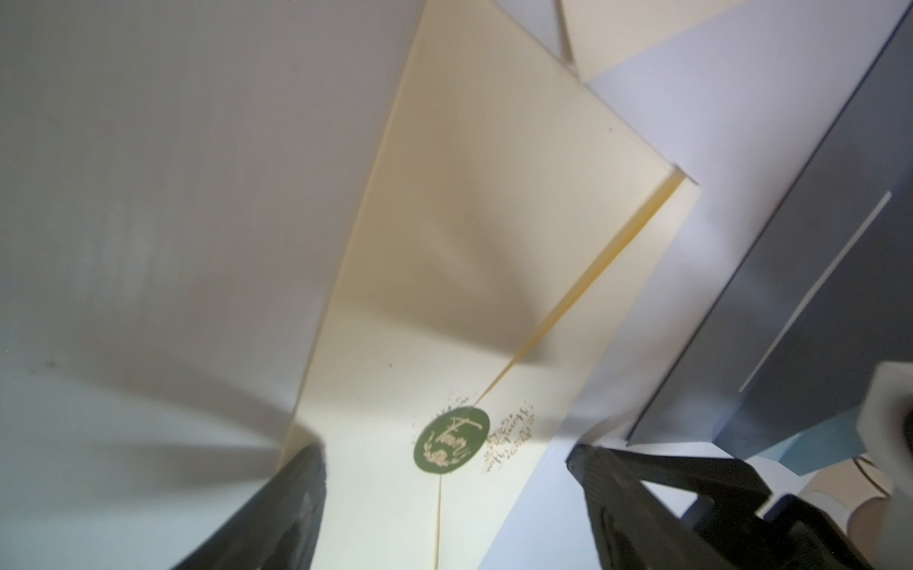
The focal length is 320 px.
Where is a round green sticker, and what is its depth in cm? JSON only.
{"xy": [451, 438], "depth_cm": 11.8}
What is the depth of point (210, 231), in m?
0.07
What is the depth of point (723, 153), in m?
0.11
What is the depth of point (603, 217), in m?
0.10
